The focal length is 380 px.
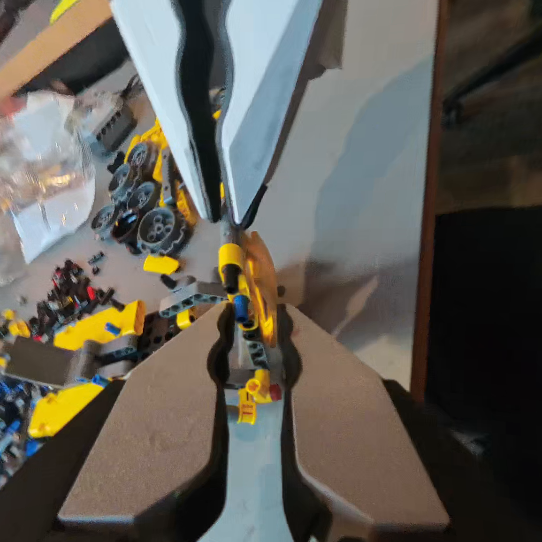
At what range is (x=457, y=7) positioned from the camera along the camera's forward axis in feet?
4.674

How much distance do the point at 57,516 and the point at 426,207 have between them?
0.642ft

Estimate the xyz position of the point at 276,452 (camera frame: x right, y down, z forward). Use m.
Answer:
(0.002, 0.082, 0.158)

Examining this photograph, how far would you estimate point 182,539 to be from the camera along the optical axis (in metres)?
0.062

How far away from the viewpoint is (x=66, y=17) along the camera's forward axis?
560 mm

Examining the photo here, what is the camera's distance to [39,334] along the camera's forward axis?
30.7 cm

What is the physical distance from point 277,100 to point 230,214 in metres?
0.035

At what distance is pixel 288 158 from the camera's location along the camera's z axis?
10.82 inches

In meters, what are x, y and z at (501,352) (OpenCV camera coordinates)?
(0.156, 0.058, 0.258)

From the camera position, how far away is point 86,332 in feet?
0.741

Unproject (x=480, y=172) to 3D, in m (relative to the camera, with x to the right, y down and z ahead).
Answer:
(0.512, -0.225, 1.020)

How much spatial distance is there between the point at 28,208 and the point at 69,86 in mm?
358

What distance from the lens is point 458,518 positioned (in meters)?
0.059

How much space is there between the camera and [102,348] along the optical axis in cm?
20.2

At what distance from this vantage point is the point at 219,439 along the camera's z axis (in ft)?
0.240

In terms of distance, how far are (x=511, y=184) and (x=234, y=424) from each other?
100.7 cm
